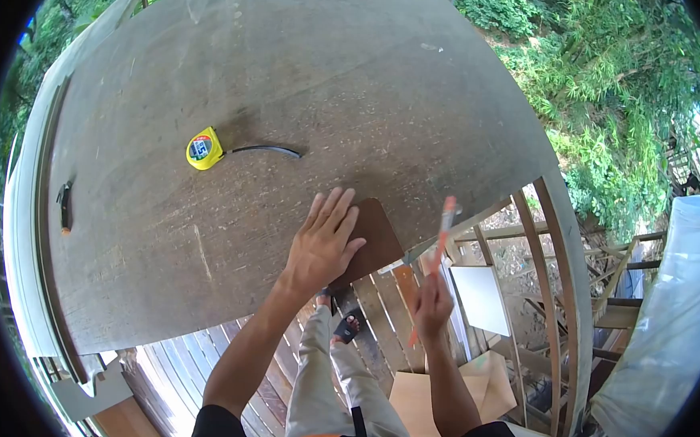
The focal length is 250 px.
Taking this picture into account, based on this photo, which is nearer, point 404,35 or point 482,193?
point 482,193

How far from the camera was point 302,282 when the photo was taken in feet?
1.037

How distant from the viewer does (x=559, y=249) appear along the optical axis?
52.8cm

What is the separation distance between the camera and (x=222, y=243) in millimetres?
381

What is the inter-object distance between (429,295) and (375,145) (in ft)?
0.890

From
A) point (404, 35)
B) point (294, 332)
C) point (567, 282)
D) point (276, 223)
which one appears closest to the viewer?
point (276, 223)

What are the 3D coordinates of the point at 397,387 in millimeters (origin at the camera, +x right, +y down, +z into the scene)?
(230, 878, 1033)

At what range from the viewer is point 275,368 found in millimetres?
1074

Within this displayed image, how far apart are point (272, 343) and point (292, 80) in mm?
468

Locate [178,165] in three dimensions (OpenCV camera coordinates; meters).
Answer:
(-0.343, -0.098, 0.394)

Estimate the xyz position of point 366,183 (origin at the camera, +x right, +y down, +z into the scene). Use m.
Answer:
(0.028, -0.058, 0.413)

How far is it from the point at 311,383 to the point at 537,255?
0.807 m

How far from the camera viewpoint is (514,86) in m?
0.475

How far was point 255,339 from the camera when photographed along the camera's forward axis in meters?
0.282

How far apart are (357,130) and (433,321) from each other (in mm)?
349

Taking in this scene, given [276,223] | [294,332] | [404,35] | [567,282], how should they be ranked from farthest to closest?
[294,332], [567,282], [404,35], [276,223]

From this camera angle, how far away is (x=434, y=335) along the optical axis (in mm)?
337

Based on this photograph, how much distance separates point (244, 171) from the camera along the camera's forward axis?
0.401 m

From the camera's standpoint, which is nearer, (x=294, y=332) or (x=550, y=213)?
(x=550, y=213)

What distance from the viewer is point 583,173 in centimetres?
362.0

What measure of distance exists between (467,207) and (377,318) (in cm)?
88.7

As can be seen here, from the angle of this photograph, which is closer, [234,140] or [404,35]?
[234,140]

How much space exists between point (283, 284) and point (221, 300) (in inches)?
5.99
